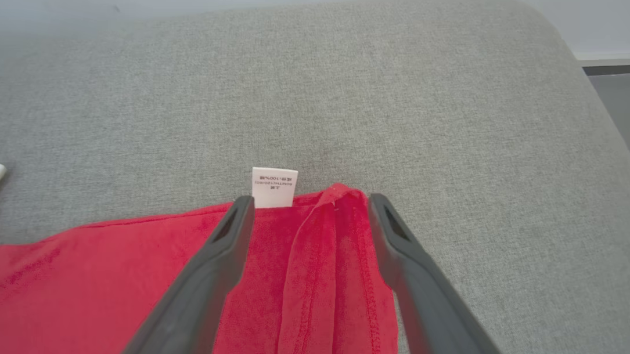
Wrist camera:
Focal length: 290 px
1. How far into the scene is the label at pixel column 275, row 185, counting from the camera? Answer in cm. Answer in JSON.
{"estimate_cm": 17.2}
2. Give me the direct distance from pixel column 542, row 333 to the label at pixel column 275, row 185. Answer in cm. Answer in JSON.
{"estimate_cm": 19.1}
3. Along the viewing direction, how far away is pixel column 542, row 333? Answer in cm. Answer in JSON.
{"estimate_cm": 16.6}
